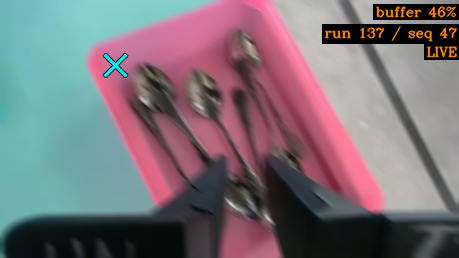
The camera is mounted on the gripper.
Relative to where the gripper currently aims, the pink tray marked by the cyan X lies 11.9 cm to the left and 3.6 cm up.
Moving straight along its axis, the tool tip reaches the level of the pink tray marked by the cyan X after 13.1 cm.
